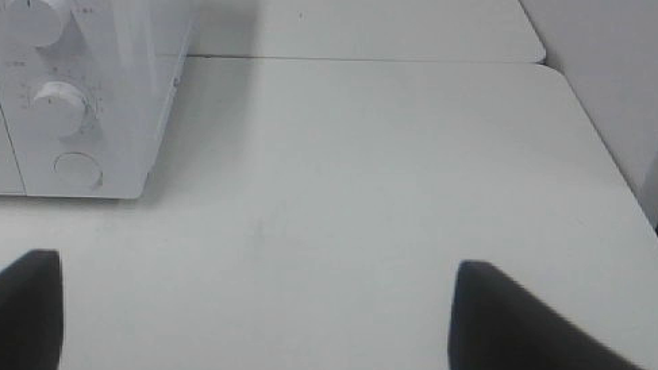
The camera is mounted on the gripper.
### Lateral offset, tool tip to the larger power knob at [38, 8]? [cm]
Looks like 13.2 cm left.

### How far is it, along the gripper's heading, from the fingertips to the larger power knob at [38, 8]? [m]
0.317 m.

